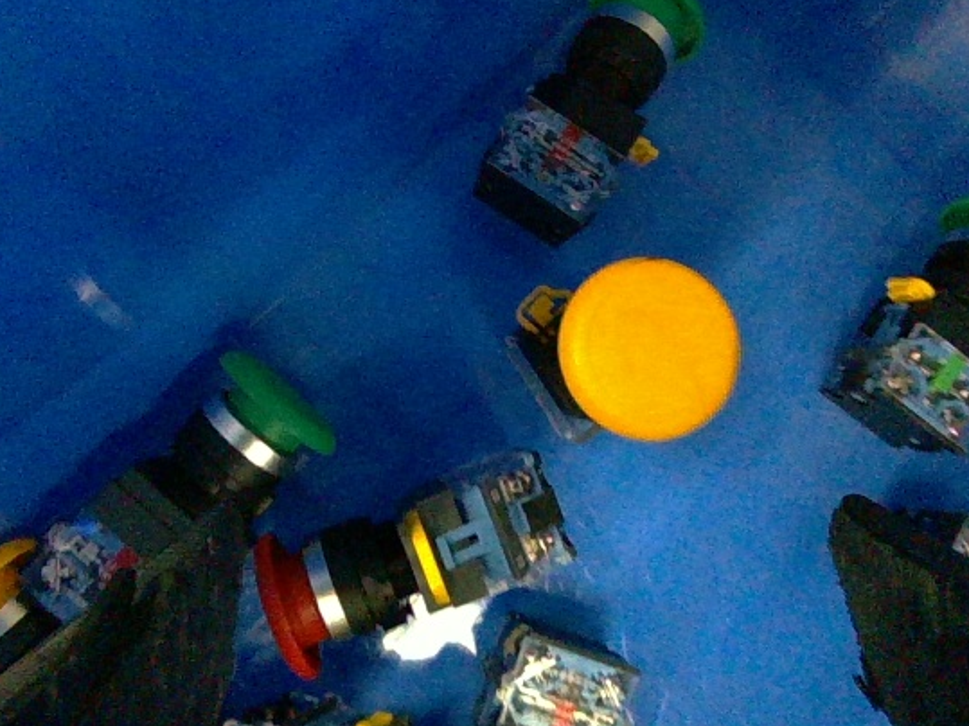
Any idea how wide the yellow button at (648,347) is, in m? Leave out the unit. 0.037
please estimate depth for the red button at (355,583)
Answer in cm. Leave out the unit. 17.4
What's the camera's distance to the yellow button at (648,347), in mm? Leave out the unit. 144
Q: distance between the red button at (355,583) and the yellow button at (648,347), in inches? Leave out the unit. 3.5
